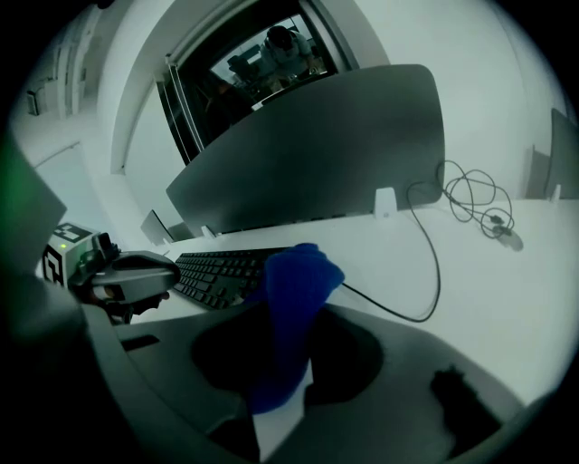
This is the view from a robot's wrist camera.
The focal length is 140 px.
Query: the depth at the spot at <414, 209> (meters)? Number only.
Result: 0.204
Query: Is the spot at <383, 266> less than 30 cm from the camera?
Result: Yes
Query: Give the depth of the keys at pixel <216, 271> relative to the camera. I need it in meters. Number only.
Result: 0.238
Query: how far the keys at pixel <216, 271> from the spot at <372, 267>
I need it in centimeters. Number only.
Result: 26.6
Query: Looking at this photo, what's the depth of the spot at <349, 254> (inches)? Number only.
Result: 8.0
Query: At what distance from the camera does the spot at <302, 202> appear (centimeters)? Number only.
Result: 27.8
